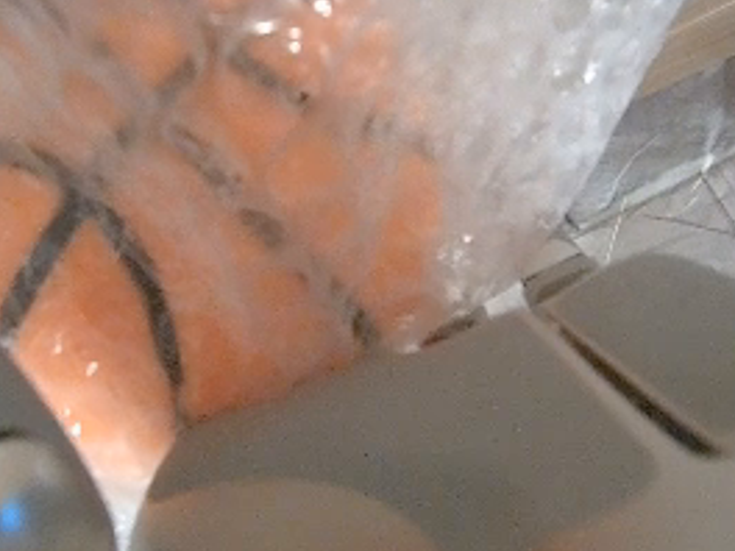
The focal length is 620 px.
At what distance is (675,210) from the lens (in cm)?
53.4

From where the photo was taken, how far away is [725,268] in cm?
51.5

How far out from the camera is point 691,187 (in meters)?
0.532

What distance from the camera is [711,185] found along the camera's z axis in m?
0.527

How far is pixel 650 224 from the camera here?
0.539 m
